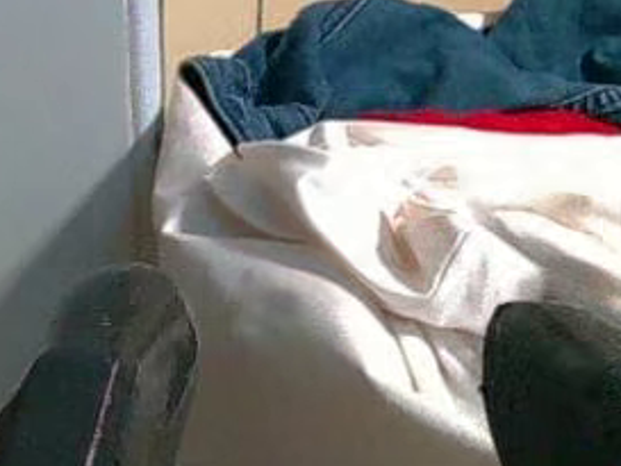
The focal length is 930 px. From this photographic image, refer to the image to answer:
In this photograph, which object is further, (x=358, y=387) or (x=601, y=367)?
(x=358, y=387)

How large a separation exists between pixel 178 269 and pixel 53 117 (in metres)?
0.09

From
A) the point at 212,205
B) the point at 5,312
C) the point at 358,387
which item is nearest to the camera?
the point at 358,387

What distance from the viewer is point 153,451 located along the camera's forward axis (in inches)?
3.16

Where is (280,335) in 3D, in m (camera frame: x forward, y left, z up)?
(0.256, 0.009, -0.029)

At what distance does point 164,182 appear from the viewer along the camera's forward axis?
0.31 meters

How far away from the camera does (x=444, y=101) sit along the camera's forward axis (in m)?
0.42

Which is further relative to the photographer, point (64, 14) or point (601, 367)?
point (64, 14)

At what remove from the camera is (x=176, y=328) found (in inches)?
3.64

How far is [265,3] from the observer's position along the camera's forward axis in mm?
596

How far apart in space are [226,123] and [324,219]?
9.1 cm

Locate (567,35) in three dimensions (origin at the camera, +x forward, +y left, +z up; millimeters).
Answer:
(497, -135, 104)

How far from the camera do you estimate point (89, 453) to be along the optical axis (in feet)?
0.22

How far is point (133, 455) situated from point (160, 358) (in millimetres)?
14

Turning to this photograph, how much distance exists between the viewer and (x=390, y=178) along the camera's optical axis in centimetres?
30.6

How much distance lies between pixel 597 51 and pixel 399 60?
0.433ft

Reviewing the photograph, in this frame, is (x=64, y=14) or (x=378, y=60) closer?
(x=64, y=14)

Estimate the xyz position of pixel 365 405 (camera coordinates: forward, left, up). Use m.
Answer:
(0.239, -0.014, -0.045)

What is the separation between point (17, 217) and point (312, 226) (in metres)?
0.15

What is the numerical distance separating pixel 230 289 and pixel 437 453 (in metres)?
0.08

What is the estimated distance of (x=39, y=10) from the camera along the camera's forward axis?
0.31 meters

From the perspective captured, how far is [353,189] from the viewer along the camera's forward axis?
28.4 cm

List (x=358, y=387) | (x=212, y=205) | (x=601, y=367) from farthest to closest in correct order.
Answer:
(x=212, y=205) > (x=358, y=387) > (x=601, y=367)
